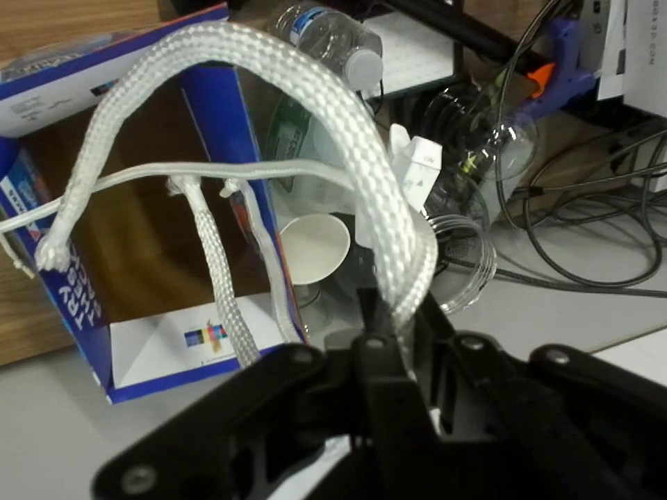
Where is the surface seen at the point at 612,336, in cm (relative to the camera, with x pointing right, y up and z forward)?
(31.7, -9.9, 60.2)

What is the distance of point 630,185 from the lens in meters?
0.773

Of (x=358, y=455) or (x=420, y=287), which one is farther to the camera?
(x=420, y=287)

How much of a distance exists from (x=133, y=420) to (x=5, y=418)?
0.510ft

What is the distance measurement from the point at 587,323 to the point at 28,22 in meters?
0.663

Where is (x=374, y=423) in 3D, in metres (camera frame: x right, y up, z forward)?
(0.007, -0.031, 0.091)

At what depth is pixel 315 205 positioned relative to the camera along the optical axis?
496 mm

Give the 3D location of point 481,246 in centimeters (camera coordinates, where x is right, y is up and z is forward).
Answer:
(16.4, 0.4, 58.1)

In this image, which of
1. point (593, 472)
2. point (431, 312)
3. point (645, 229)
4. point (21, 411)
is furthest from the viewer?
point (645, 229)

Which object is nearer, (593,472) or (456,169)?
(593,472)

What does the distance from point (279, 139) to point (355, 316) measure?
0.869 ft

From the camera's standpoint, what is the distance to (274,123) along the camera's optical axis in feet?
1.670

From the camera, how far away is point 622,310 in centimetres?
63.3

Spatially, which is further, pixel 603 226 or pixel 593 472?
pixel 603 226

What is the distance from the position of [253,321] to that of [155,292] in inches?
5.32

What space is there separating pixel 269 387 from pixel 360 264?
50.2 centimetres

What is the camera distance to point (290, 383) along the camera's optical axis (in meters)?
0.109

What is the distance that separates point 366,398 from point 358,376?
0.042 feet

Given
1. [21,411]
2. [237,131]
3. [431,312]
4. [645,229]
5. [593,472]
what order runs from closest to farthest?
[593,472] < [431,312] < [237,131] < [21,411] < [645,229]

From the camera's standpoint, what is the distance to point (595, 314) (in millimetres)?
631

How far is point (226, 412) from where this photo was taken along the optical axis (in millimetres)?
98

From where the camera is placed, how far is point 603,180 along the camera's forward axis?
721mm

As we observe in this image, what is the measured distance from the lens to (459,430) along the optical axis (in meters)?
0.124
